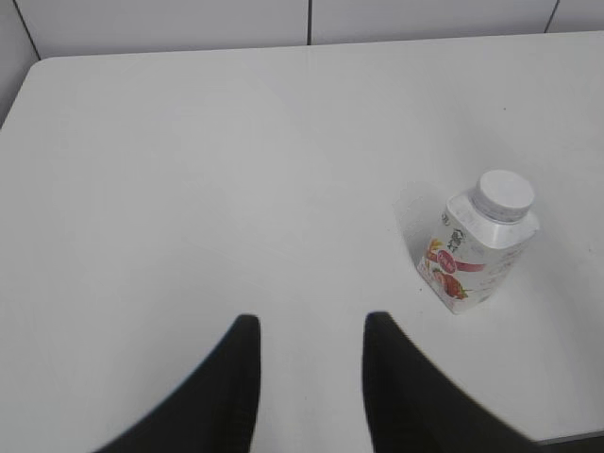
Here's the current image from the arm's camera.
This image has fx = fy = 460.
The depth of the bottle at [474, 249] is 32 cm.
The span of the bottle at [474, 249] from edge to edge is 6 cm.
